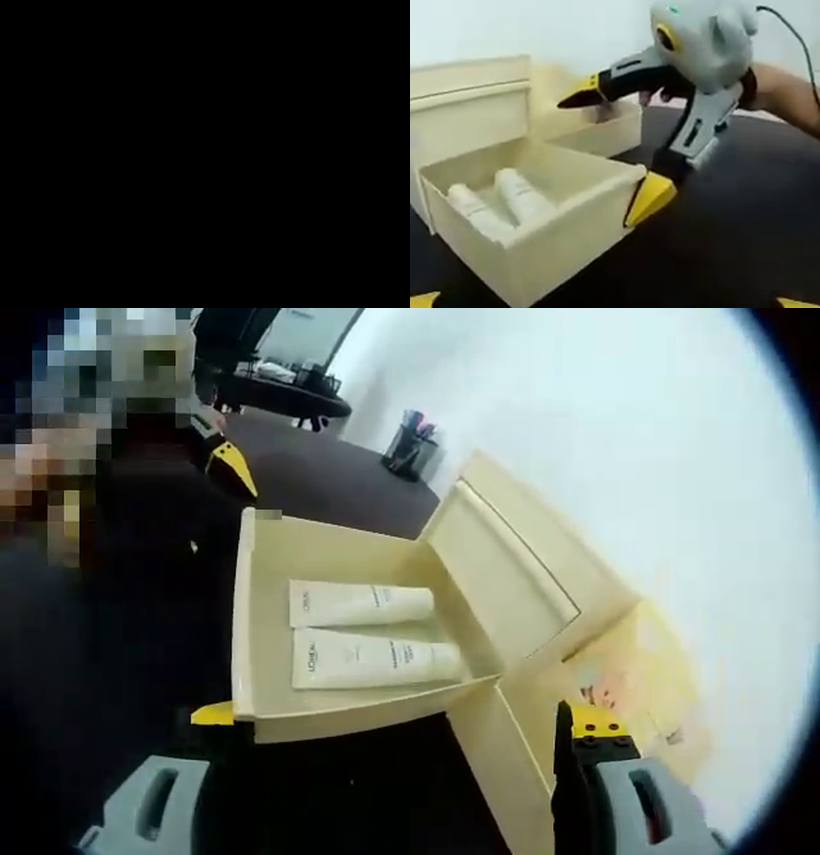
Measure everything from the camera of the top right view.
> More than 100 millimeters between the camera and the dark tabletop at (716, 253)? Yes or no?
Yes
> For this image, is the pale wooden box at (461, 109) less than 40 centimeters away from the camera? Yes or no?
Yes
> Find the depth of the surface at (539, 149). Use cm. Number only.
28.7
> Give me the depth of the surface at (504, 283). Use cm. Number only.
14.0
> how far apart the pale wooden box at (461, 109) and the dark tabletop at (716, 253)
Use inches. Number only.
9.4
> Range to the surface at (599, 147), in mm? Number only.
389
